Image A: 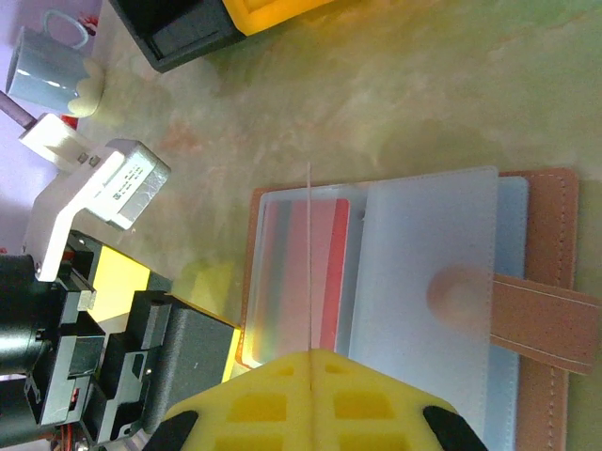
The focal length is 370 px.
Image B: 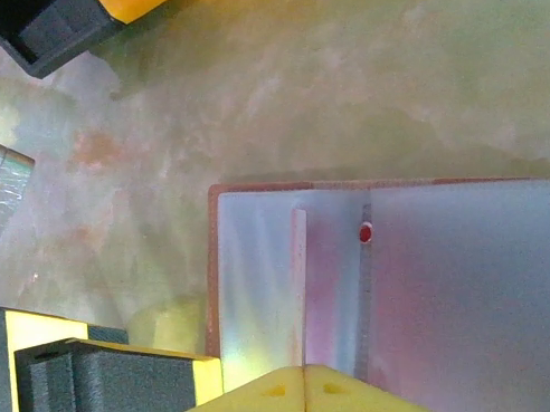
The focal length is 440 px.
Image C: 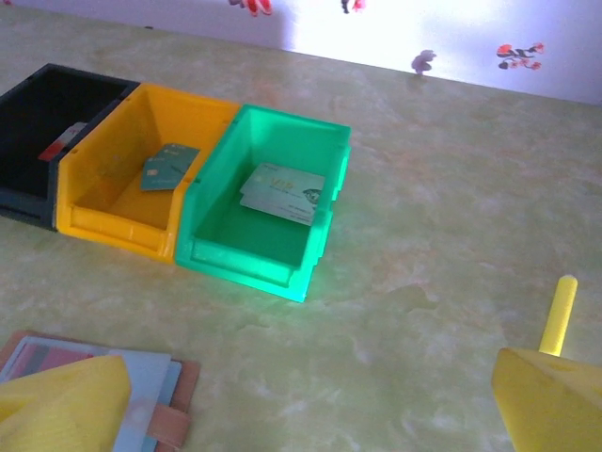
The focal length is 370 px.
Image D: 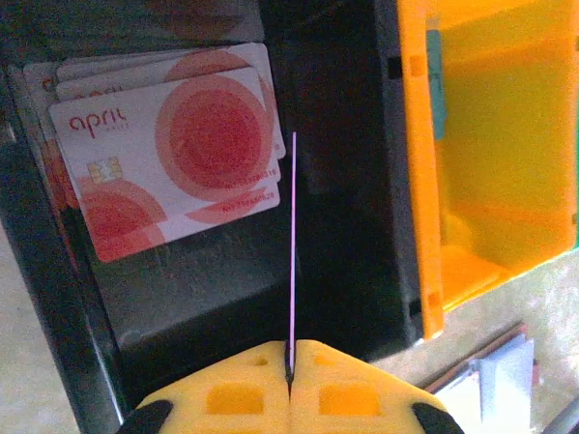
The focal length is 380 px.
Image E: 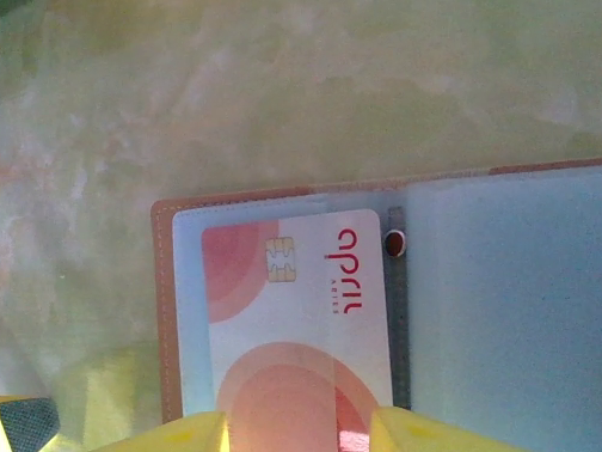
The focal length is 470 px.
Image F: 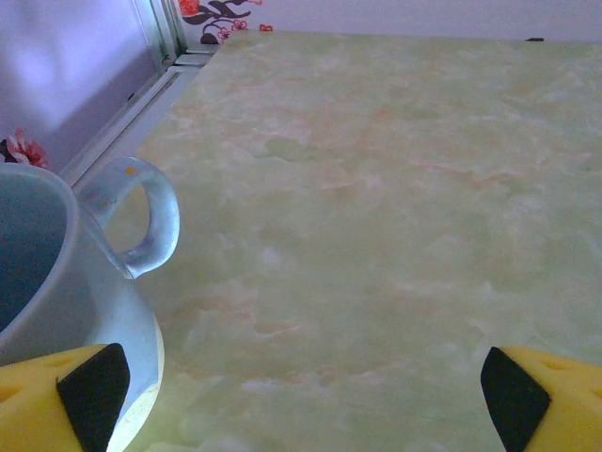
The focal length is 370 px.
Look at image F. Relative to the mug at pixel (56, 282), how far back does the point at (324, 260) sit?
Roughly 11.6 cm.

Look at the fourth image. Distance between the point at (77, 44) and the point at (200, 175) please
Roughly 6.5 cm.

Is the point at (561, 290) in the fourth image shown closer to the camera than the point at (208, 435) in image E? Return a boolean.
False

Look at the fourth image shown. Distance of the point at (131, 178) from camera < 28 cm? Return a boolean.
True

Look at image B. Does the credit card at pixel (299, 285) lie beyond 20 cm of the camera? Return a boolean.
False

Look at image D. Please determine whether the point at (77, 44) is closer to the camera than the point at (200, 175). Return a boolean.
True

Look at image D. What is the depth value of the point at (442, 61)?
Roughly 23.4 cm.

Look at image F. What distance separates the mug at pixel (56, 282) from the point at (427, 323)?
Roughly 15.3 cm.

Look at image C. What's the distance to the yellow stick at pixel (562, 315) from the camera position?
Roughly 33.5 cm.

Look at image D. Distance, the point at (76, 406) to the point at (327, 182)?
Roughly 11.8 cm.

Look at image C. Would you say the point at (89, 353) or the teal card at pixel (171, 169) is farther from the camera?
The teal card at pixel (171, 169).

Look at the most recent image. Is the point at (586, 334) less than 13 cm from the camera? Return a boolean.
False

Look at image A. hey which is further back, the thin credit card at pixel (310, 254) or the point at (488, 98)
The thin credit card at pixel (310, 254).

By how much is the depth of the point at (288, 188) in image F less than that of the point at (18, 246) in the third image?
11.5 cm.

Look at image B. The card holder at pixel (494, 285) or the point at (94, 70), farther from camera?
The point at (94, 70).

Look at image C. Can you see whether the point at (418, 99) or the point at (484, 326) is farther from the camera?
The point at (418, 99).

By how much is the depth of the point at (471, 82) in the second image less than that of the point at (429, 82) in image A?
3.9 cm.

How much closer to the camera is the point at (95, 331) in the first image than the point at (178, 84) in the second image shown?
6.5 cm.

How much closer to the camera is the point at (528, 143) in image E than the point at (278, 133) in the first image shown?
12.5 cm.

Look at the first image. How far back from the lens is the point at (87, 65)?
Roughly 48.0 cm.

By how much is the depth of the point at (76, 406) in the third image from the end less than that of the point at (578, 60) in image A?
3.0 cm.

